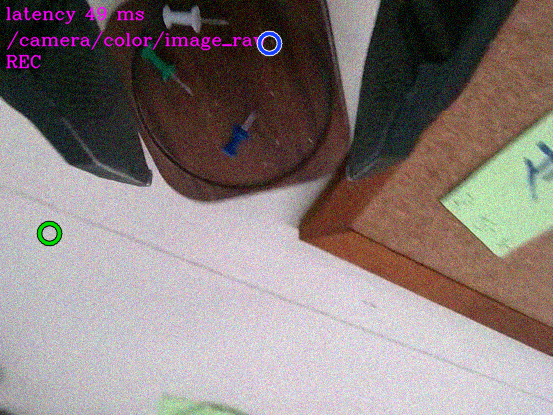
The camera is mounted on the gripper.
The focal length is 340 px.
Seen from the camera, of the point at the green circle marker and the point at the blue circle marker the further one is the point at the green circle marker.
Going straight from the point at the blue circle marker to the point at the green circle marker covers 0.178 m.
